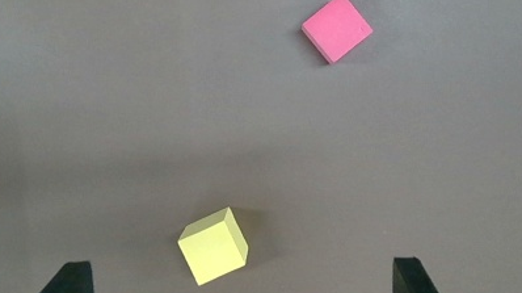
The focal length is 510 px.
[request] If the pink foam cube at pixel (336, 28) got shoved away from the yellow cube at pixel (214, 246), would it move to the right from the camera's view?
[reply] Yes
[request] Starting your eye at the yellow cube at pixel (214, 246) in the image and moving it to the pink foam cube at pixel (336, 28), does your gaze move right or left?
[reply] Right
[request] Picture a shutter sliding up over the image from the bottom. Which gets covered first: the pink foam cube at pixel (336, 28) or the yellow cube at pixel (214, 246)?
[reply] The yellow cube
